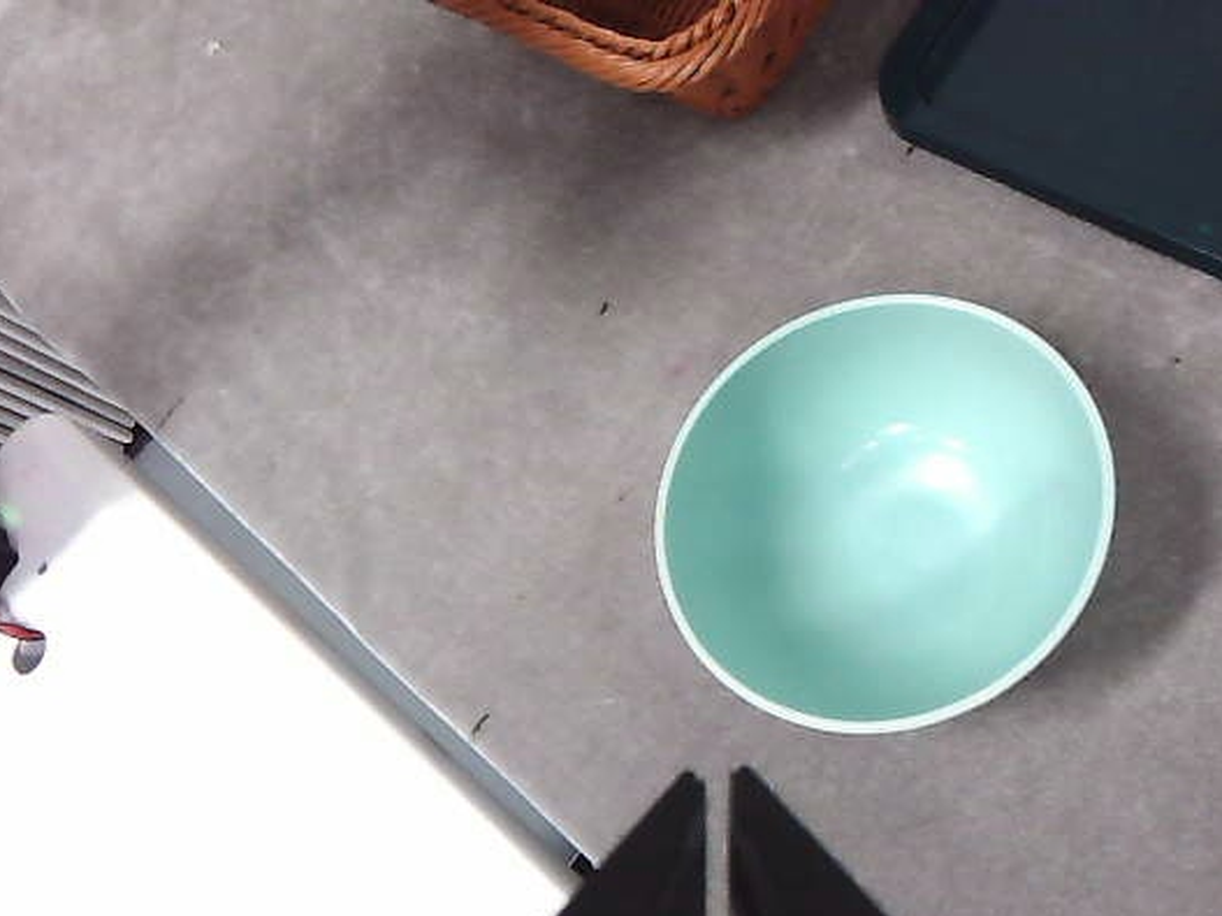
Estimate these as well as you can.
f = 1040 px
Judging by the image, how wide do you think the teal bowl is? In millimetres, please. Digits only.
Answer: 113
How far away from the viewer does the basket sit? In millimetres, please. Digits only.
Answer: 329
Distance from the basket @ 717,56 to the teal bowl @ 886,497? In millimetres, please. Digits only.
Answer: 148
